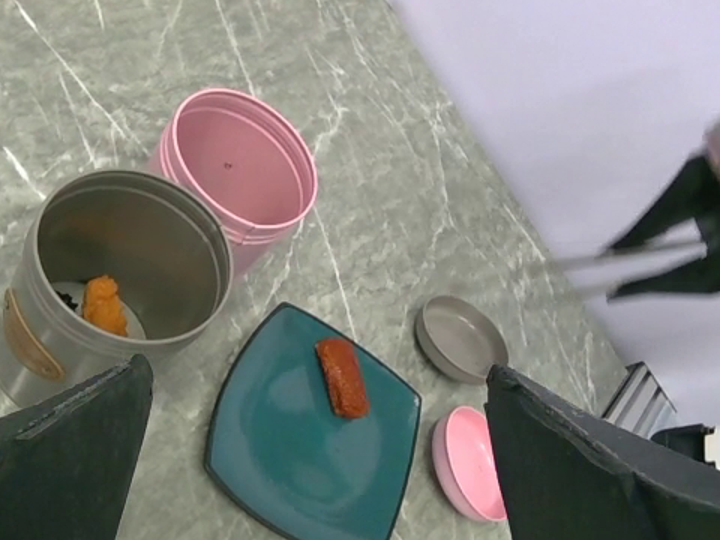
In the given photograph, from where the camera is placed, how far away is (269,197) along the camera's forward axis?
453mm

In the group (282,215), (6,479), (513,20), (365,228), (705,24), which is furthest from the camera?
(513,20)

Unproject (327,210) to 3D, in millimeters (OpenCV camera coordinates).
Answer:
(-35, -63, 635)

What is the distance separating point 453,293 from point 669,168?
1.191 ft

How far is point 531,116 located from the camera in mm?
900

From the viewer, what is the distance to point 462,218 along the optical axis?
0.786 meters

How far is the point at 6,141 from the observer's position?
17.74 inches

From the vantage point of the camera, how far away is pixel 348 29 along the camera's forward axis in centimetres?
82.6

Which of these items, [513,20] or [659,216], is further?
[513,20]

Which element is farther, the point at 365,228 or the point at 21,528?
the point at 365,228

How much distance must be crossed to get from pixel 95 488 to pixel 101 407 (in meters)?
0.016

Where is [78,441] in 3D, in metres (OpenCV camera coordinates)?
(-0.053, 0.032, 0.107)

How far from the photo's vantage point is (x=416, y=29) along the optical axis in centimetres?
96.2

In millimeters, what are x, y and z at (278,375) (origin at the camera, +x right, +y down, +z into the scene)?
(-68, 89, 486)

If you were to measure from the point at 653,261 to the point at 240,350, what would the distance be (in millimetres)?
647

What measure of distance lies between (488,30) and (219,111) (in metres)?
0.619

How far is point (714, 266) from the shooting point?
0.387 m

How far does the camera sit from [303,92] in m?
0.703

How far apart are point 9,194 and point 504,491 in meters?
0.436

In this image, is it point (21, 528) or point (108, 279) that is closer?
point (21, 528)

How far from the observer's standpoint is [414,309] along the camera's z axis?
2.127 feet

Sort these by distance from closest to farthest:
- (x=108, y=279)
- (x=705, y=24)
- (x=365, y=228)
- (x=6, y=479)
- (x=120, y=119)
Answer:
(x=6, y=479)
(x=108, y=279)
(x=120, y=119)
(x=365, y=228)
(x=705, y=24)

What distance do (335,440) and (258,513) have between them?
0.098 meters
